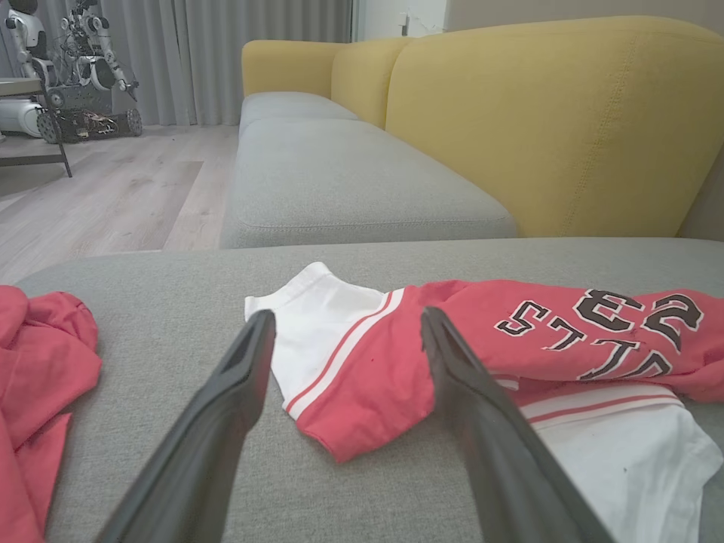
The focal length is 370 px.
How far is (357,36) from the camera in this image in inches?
120.05

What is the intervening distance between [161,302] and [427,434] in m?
0.259

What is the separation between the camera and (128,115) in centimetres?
272.4

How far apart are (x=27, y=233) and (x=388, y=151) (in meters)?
1.301

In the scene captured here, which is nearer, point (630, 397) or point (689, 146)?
point (630, 397)

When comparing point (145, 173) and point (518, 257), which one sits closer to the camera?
point (518, 257)

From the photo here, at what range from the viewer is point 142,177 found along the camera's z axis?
188.0 centimetres

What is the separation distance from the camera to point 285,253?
446 millimetres

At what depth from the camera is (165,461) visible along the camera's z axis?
0.058 m

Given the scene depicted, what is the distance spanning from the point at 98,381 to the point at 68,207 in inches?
64.86

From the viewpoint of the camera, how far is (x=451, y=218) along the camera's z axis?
68.6cm

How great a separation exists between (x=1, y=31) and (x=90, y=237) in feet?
9.211

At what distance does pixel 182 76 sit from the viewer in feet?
10.291

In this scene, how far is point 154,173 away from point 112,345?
6.628 ft

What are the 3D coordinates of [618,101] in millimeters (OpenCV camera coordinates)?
(410, -272, 603)

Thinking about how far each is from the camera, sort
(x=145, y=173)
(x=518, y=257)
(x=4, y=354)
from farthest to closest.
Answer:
(x=145, y=173) > (x=518, y=257) > (x=4, y=354)

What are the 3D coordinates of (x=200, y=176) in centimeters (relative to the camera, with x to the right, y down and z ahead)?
(-86.3, -50.6, 194.6)

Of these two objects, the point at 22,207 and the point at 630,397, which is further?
the point at 22,207

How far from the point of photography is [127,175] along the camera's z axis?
1.885 m

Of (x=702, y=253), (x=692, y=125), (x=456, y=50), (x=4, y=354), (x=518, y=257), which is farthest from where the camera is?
(x=456, y=50)

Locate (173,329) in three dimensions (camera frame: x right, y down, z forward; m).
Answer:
(-0.156, 0.048, 0.295)

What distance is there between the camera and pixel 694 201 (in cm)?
74.2

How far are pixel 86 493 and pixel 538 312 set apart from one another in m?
0.316
